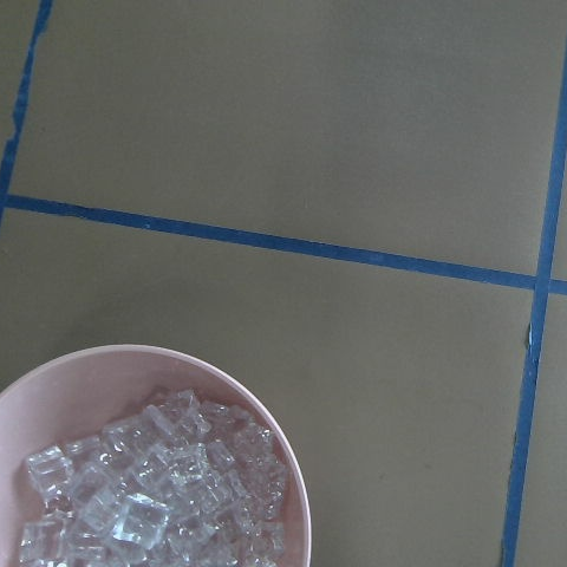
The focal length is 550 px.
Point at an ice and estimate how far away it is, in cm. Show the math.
Position in the image: (142, 519)
Edges: (119, 512), (164, 530)
Apparent size = √((164 - 119)² + (530 - 512)²) = 48 px
Physical size ≈ 2.9 cm
Distance = focal length × physical size / apparent size = 550 × 2.9 / 48 = 33.2 cm
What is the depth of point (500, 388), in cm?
38.6
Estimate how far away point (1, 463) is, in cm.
31.8
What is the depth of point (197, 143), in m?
0.405
